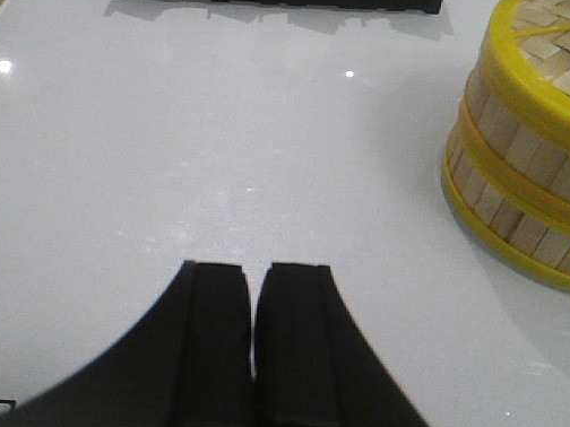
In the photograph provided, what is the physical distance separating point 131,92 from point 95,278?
0.221 meters

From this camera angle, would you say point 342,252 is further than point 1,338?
Yes

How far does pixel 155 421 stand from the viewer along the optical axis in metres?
0.069

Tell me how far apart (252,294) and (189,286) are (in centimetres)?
30.4

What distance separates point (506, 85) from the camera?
372mm

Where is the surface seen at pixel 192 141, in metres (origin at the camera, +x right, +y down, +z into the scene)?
(-0.085, -0.066, 0.504)

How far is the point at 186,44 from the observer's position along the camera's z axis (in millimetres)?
604

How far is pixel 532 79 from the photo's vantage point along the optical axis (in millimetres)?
358

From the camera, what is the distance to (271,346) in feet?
0.298

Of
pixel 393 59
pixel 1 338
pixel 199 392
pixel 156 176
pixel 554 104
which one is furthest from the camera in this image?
pixel 393 59

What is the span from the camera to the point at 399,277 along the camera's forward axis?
16.68 inches

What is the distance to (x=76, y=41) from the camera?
23.51 inches

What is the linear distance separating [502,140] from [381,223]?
0.370ft

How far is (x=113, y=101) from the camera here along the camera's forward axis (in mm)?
536

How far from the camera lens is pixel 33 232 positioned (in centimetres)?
43.0

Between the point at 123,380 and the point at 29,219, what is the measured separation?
1.329 ft

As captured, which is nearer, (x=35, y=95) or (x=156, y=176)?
(x=156, y=176)

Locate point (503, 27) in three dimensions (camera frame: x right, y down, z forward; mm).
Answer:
(153, -130, 392)

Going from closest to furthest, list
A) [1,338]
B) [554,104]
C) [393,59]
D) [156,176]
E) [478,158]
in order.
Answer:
1. [554,104]
2. [1,338]
3. [478,158]
4. [156,176]
5. [393,59]

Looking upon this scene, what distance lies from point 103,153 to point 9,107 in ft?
0.388

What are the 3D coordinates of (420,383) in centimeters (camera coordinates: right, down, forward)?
(8.7, 10.9, 37.3)

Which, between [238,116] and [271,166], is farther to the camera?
[238,116]

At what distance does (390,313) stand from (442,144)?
0.192m
